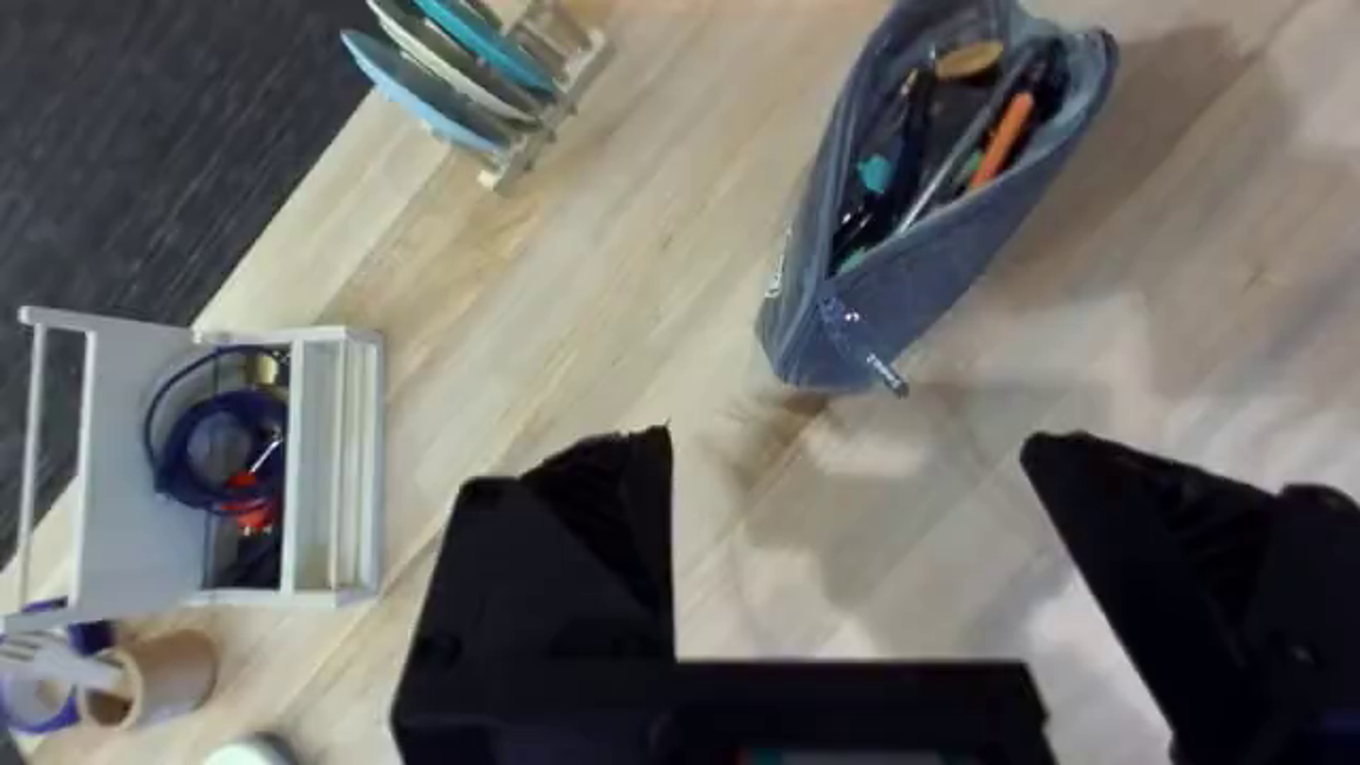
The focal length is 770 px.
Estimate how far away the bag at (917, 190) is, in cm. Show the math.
Real size ≈ 10.4 cm
Endpoints: (824, 134), (1003, 242)
Size in the image = √((1003 - 824)² + (242 - 134)²) = 209 px
Distance from the camera = focal length × real size / size in the image = 770 × 10.4 / 209 = 38.3 cm
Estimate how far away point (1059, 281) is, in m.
0.431
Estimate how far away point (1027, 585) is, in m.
0.420
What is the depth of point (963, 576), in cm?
43.0
